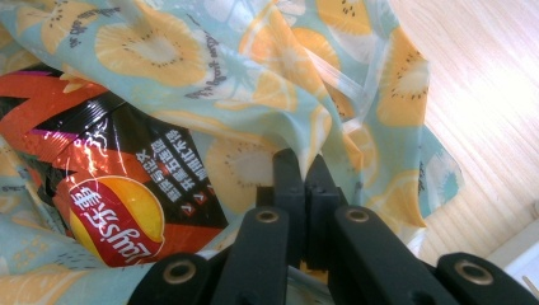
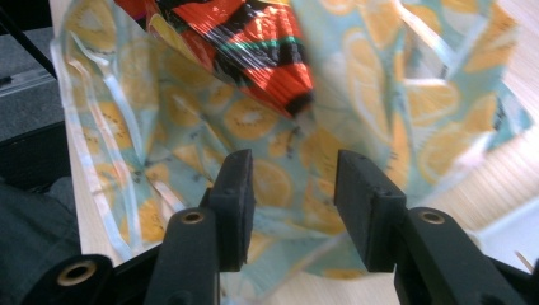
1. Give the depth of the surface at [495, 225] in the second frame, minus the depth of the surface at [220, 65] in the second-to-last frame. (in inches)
3 in
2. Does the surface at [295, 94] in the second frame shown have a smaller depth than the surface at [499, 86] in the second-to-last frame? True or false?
True
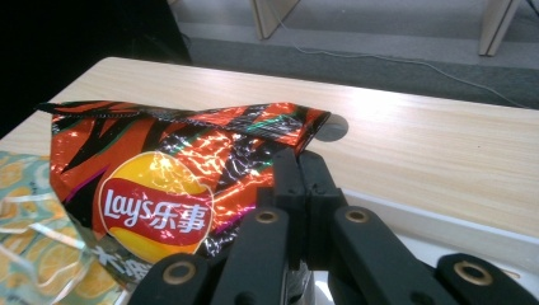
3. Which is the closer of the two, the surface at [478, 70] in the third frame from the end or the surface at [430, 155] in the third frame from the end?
The surface at [430, 155] in the third frame from the end
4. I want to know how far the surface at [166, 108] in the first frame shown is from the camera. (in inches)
4 in
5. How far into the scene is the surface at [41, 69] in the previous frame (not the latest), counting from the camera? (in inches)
42 in
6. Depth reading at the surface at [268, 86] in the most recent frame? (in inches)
17 in
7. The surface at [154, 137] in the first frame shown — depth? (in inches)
5 in
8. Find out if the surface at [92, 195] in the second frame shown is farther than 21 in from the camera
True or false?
False
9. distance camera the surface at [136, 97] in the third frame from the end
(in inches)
4 in
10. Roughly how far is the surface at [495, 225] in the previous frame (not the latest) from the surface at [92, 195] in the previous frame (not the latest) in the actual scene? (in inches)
12 in
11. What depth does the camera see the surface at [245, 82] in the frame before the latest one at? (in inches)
4 in
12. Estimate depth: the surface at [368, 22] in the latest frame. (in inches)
70 in
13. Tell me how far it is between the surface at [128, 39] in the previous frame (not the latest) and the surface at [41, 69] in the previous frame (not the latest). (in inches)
45 in
